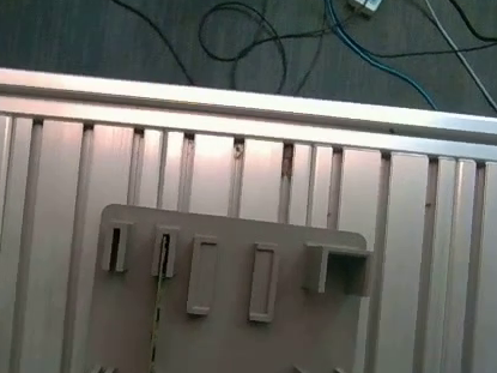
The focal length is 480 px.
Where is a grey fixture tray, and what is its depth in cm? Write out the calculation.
Pixel: (260, 296)
Endpoints: (90, 322), (354, 348)
Apparent size = √((354 − 90)² + (348 − 322)²) = 265 px
Real size ≈ 20.4 cm
Depth = focal length × real size ÷ apparent size = 480 × 20.4 ÷ 265 = 37.0 cm
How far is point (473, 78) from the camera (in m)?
1.25
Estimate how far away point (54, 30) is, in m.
1.21
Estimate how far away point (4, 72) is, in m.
0.37
